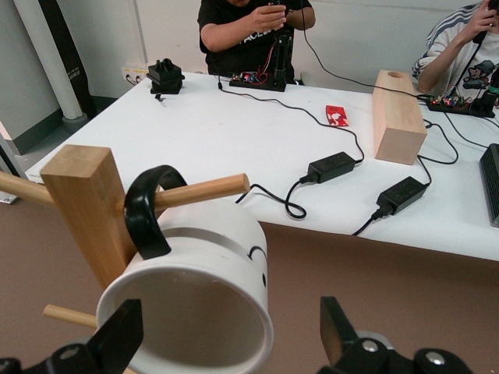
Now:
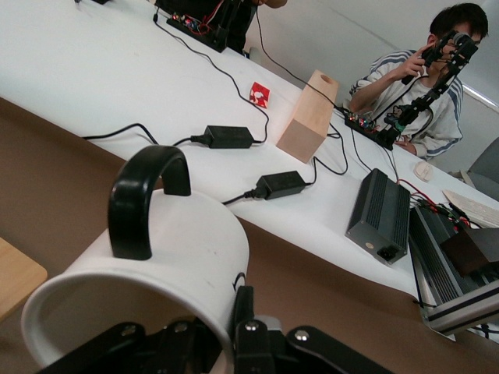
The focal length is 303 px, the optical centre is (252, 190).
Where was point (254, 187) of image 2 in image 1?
[377, 206]
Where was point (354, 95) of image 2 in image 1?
[420, 76]
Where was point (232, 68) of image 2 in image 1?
[300, 101]
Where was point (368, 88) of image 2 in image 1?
[435, 63]
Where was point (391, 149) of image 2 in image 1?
[493, 116]
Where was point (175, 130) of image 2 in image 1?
[283, 177]
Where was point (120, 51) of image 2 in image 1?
[207, 126]
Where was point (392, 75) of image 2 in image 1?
[460, 40]
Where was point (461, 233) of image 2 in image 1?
out of view
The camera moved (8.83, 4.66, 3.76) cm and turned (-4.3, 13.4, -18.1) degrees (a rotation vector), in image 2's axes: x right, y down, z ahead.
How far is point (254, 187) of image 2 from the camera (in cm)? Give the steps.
Same point in image 1: (377, 206)
Lens distortion: small
With the camera's turn undone = (377, 206) rotated by (4.3, -13.4, 18.1) degrees = (294, 208)
Shift in x = 294 - 254 = 40 px
Pixels from centre = 294 - 252 = 42 px
Depth = (focal length × move right - pixels from centre × move ahead) / shift = (303 × 8.83 - 42 × 3.76) / 40 = (2675.49 - 157.92) / 40 = 2517.57 / 40 = 62.9 cm
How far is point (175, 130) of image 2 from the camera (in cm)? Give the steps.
Same point in image 1: (283, 177)
Lens distortion: small
With the camera's turn undone = (283, 177) rotated by (4.3, -13.4, 18.1) degrees = (219, 154)
Shift in x = 219 - 175 = 44 px
Pixels from centre = 219 - 252 = -33 px
Depth = (focal length × move right - pixels from centre × move ahead) / shift = (303 × 8.83 - (-33) × 3.76) / 44 = (2675.49 - (-124.08)) / 44 = 2799.57 / 44 = 63.6 cm
